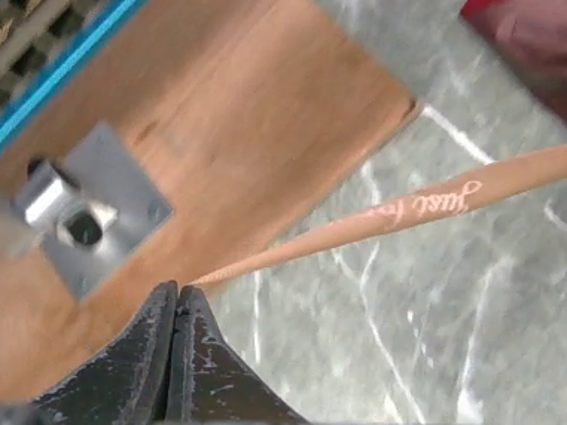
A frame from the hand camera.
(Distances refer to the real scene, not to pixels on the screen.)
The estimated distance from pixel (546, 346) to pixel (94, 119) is 0.348 meters.
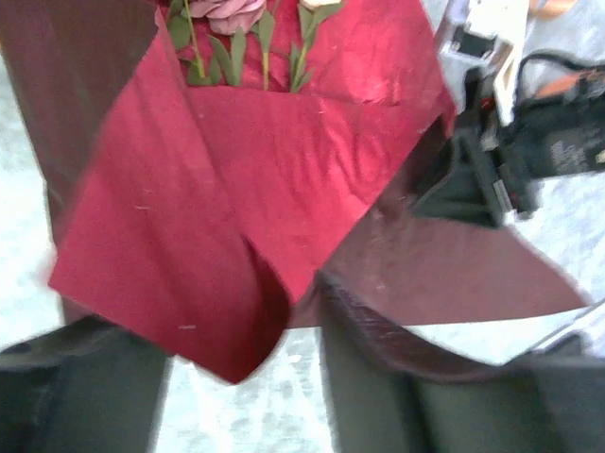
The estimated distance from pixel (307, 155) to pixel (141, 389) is 0.239 meters.
